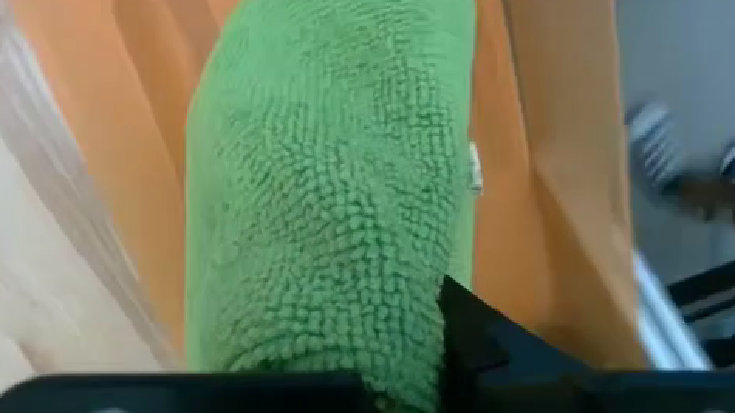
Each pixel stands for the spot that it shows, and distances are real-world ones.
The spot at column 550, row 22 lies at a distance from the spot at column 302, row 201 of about six inches.
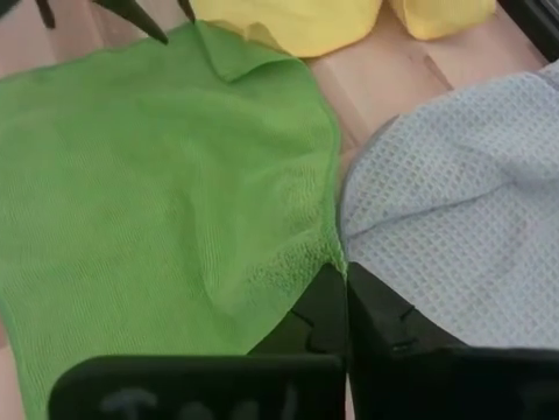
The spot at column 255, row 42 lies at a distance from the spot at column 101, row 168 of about six inches.
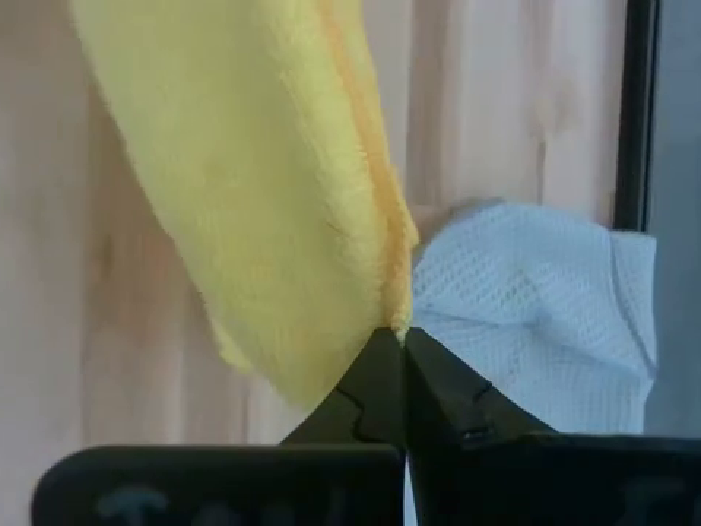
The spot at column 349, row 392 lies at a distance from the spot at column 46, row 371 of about seven inches.
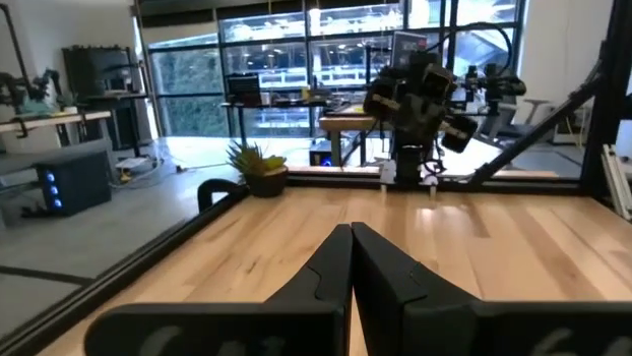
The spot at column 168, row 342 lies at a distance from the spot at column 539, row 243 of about twenty-three inches.
